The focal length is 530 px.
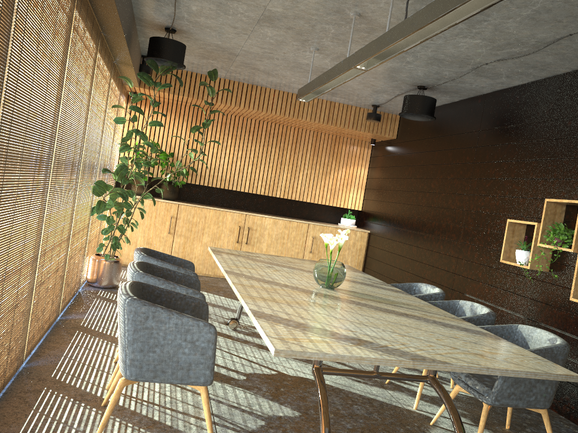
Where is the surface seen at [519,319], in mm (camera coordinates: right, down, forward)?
(2567, 1150, 5847)

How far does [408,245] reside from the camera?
28.4 feet

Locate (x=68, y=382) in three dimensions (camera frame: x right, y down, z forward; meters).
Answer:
(-1.69, 1.27, 4.03)

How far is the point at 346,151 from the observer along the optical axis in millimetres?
10712

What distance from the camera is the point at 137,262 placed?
4315 mm

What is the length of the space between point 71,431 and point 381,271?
273 inches

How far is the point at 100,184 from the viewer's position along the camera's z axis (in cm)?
652

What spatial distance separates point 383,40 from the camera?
3.98m

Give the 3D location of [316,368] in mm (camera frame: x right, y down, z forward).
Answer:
(177, 978, 3371)

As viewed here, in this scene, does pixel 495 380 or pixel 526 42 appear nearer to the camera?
pixel 495 380

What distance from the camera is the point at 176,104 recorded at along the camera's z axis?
986cm

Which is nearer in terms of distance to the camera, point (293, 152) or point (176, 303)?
point (176, 303)

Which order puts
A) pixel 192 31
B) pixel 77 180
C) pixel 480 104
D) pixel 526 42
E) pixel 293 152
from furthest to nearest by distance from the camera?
pixel 293 152
pixel 480 104
pixel 192 31
pixel 77 180
pixel 526 42

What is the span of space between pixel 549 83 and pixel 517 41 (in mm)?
1193

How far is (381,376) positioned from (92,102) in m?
4.13

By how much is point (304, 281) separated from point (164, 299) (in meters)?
1.49

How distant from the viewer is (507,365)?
297 centimetres

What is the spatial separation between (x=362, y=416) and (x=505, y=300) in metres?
2.74

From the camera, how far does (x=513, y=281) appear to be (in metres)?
6.04

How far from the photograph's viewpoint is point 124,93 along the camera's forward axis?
893cm

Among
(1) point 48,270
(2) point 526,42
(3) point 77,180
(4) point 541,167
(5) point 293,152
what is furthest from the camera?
(5) point 293,152

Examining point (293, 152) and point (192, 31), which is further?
point (293, 152)

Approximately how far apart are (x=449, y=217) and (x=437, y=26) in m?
4.63
